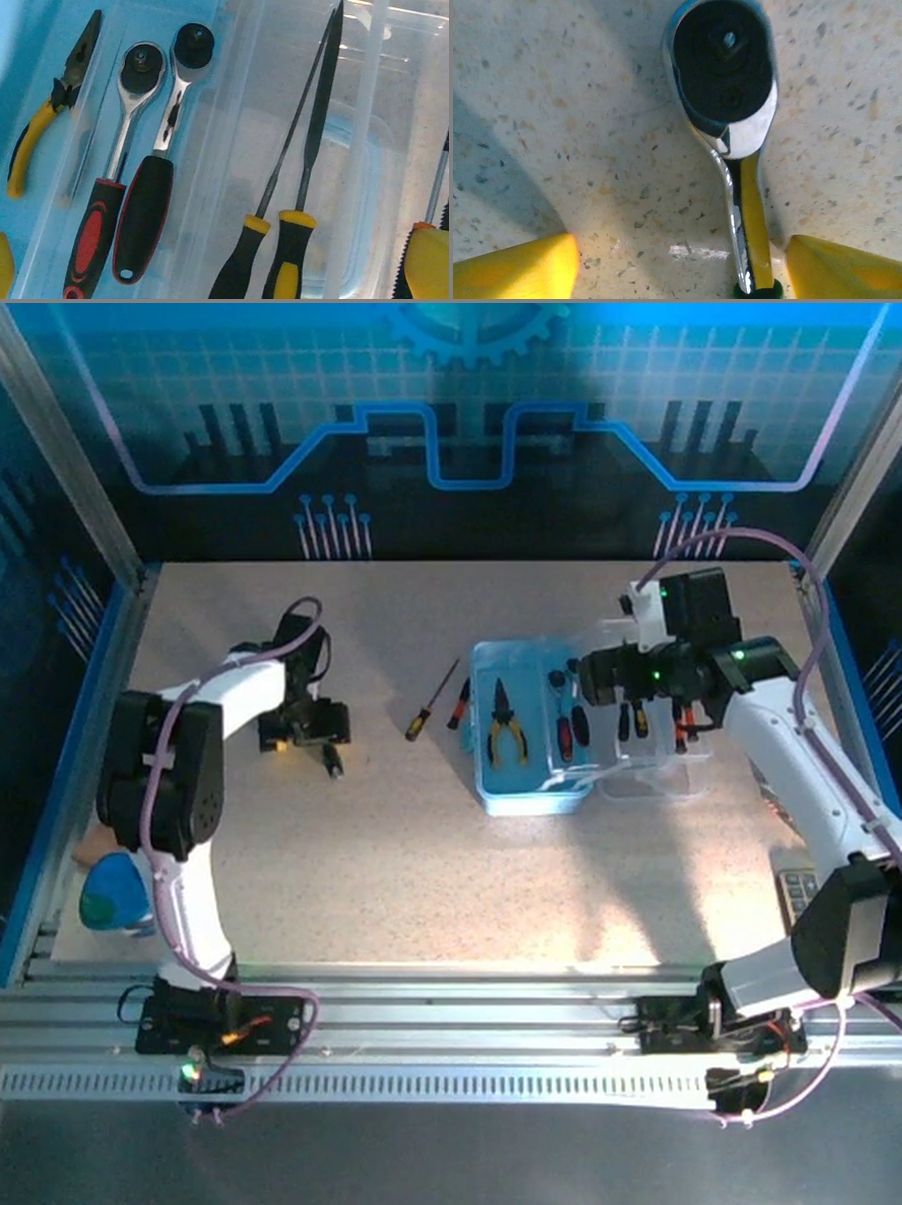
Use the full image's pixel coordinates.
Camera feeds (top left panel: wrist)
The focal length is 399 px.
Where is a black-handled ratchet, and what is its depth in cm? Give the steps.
Pixel: (146, 218)
Opposite edges: (122, 283), (202, 24)
Span in the image = sqrt((202 - 122)**2 + (283 - 24)**2) = 271 px
Actual span ~ 14.9 cm
Distance = focal length * actual span / span in the image = 399 * 14.9 / 271 = 21.9 cm
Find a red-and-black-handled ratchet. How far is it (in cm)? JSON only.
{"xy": [94, 232], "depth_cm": 20.9}
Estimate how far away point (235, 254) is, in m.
0.174
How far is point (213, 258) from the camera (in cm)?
28.8
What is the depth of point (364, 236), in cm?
28.4
